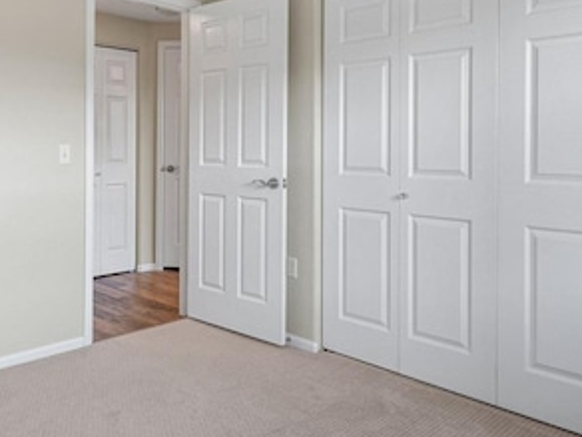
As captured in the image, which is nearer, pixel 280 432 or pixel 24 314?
pixel 280 432

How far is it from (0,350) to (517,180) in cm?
258

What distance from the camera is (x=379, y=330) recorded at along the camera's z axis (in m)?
3.25

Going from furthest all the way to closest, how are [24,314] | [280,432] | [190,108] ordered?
[190,108] > [24,314] > [280,432]

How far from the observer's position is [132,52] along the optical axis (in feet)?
16.5

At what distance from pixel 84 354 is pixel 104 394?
55 centimetres

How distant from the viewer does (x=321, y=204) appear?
11.1 feet

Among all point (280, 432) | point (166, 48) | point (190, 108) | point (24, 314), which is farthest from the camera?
point (166, 48)

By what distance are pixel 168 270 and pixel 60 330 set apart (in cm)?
228

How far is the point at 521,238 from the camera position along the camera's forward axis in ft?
9.03

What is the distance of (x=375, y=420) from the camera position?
8.79 feet

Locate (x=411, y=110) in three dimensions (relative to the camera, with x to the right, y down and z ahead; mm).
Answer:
(566, -539, 2980)

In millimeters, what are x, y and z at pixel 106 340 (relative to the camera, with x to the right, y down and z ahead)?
(-1103, 721, 3401)

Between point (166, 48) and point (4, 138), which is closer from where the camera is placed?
point (4, 138)

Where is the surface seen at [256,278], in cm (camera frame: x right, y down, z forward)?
(-23, 35, 354)

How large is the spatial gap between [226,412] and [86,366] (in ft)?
2.81

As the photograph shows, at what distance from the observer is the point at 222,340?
354 cm

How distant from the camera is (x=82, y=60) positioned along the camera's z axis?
3065mm

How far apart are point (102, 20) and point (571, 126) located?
12.3 feet

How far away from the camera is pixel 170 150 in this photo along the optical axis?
5.32 metres

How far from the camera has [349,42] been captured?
10.3 ft

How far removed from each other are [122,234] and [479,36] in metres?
3.52
